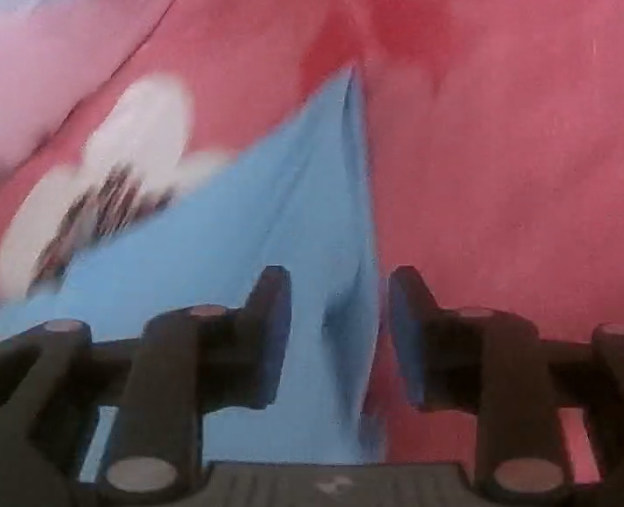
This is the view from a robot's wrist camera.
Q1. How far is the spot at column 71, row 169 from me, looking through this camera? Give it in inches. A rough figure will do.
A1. It's 16 in away.

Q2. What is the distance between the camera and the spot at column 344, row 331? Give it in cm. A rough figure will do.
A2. It's roughly 20 cm from the lens.

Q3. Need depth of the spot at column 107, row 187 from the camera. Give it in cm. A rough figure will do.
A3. About 36 cm.

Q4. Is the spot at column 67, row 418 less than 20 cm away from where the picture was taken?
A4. Yes.

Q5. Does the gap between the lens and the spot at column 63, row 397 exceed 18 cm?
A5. No.

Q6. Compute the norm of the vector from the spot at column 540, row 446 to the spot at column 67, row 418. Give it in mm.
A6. I get 58 mm.

